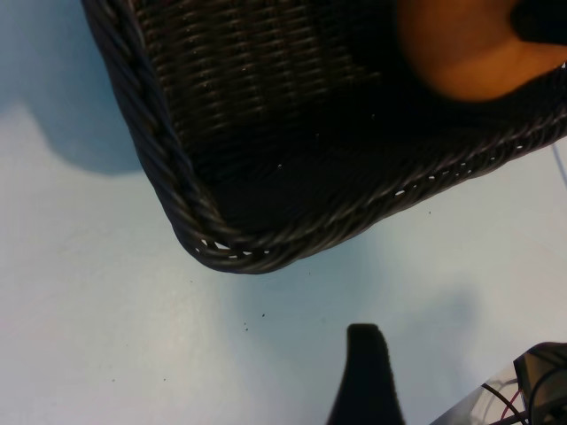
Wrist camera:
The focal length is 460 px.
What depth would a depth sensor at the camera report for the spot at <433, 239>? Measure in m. 0.294 meters
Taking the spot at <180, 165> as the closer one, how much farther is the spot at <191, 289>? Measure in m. 0.078 meters
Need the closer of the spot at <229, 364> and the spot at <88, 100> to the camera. the spot at <88, 100>
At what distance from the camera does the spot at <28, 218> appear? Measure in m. 0.196 meters
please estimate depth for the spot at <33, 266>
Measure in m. 0.198 meters
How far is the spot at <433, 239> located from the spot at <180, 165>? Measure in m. 0.196 meters
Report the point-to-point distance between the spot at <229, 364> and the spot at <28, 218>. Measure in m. 0.118 meters
